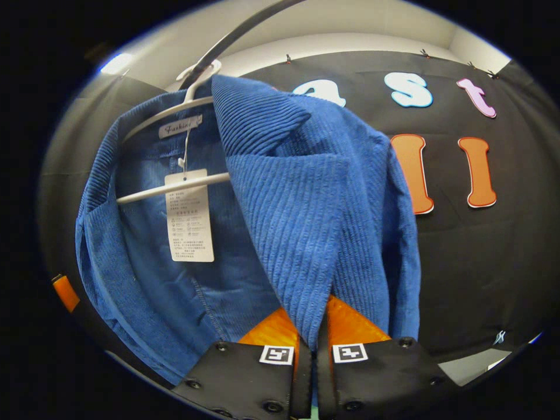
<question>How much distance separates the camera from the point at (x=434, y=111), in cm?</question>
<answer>42.7 centimeters.</answer>
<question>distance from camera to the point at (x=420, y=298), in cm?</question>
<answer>47.6 centimeters.</answer>
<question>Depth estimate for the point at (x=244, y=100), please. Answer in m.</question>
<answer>0.097 meters.</answer>
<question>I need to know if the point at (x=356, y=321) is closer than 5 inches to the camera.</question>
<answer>Yes.</answer>
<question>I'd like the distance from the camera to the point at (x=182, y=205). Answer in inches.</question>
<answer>6.2 inches.</answer>
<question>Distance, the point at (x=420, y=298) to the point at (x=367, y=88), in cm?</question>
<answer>96.8 centimeters.</answer>
